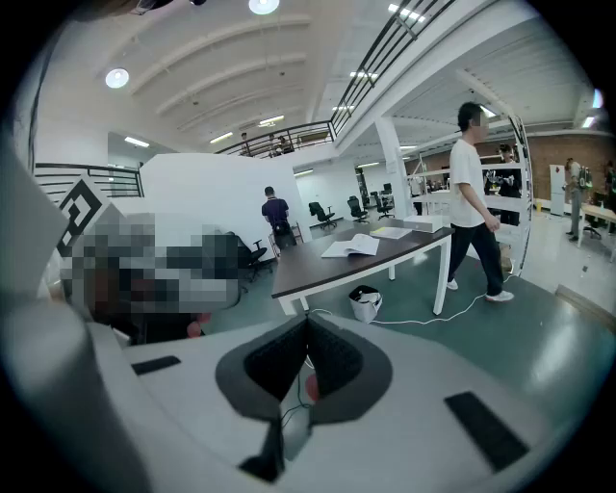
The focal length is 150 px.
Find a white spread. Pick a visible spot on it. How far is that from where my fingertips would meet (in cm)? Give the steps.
Where the fingertips would meet: at (298, 312), depth ≈ 10.7 cm
White spread: at (352, 246), depth ≈ 86.8 cm
Forward = object depth − fingertip depth = 86.8 − 10.7 = 76.1 cm
Right of the fingertips ≈ 28.2 cm
Down from the fingertips ≈ -4.2 cm
Straight-line distance = √(forward² + right² + down²) = √(76.1² + 28.2² + (-4.2)²) = 81.3 cm
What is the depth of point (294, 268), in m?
0.934
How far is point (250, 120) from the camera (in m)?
4.324
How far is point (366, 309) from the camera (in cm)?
113.8
